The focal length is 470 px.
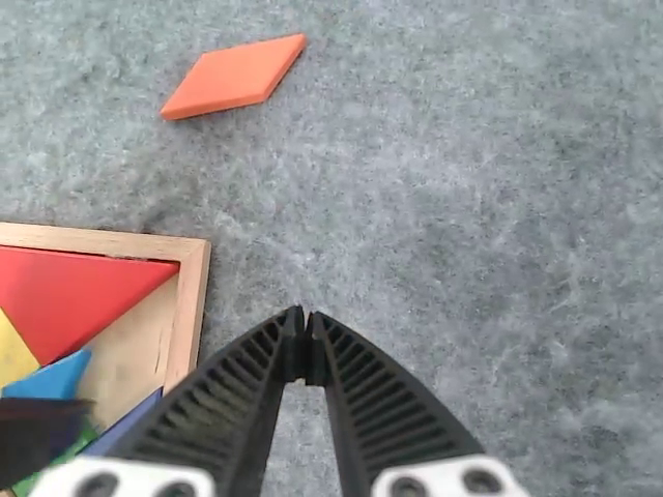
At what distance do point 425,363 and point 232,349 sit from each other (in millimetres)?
113

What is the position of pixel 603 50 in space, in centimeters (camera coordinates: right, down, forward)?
(12.7, -8.9, 21.6)

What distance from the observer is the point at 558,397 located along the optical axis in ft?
0.64

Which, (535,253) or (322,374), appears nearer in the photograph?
(322,374)

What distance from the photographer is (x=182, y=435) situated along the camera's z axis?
84 mm

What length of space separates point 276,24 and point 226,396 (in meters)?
0.19

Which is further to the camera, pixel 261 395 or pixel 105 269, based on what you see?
pixel 105 269

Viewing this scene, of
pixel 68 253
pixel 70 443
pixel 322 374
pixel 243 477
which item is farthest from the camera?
pixel 68 253

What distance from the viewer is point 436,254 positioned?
0.21 meters

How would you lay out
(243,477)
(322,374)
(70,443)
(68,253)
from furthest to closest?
(68,253)
(70,443)
(322,374)
(243,477)

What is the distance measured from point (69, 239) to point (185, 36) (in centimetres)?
11.1

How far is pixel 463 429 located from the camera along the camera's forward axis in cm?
8.6

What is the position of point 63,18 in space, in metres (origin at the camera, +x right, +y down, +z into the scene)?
(-0.131, -0.113, 0.235)

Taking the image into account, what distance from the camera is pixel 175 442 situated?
0.269ft

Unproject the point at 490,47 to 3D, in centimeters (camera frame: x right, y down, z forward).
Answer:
(7.6, -9.2, 22.0)

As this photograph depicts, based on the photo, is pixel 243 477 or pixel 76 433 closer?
pixel 243 477

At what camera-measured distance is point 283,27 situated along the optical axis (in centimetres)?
22.8

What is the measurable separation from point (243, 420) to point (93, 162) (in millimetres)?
178

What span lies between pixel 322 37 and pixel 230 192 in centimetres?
8.7

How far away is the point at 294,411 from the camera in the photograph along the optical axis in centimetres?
19.9

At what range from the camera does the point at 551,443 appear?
192 millimetres

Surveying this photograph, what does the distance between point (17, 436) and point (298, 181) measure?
0.14 m

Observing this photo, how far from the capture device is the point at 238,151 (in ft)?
0.72
